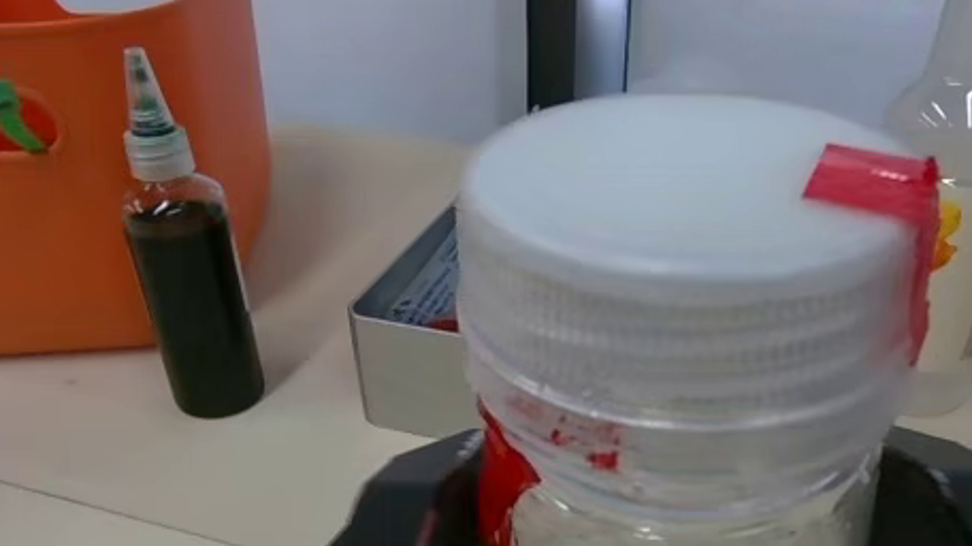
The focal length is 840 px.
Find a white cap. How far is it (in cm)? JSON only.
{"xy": [678, 314], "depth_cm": 6.2}
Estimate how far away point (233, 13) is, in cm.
41.1
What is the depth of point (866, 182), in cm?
6.9
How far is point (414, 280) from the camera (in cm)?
37.4
